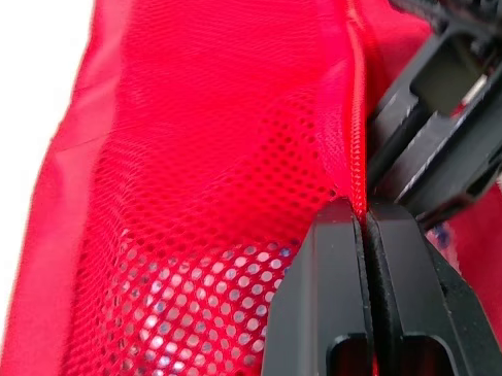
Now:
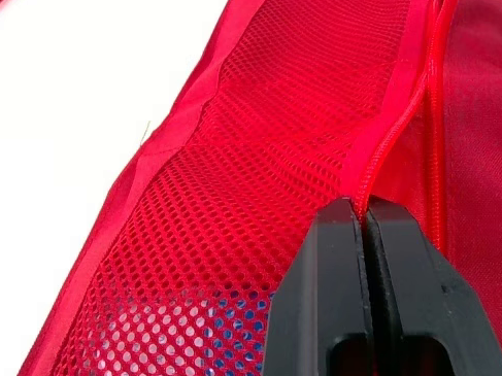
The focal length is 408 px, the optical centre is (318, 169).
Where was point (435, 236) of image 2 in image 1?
hidden
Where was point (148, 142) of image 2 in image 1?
[59, 137]
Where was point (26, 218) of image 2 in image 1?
out of view
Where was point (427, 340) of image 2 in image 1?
on the gripper
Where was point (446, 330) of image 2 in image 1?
on the gripper
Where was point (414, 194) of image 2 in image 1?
hidden
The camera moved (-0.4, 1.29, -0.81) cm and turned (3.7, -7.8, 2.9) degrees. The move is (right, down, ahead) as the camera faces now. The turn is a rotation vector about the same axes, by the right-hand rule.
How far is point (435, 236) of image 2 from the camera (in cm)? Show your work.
Match in image 1: hidden, so can't triangulate
Estimated depth ≈ 11.0 cm
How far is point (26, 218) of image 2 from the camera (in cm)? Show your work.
Match in image 1: out of view, so can't triangulate
Estimated depth ≈ 20.5 cm
